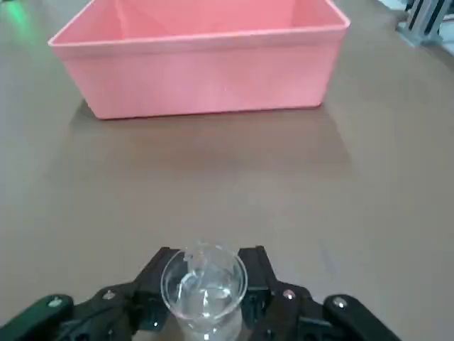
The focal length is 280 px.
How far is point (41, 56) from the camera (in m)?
0.512
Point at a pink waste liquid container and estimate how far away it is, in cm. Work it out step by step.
Location: (140, 58)
Edge pixels: (61, 59), (335, 59)
Size in the image = 335 - 61 = 274 px
Real size ≈ 30.0 cm
Depth = focal length * real size / size in the image = 280 * 30.0 / 274 = 30.7 cm
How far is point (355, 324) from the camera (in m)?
0.084
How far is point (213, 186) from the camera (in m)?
0.277
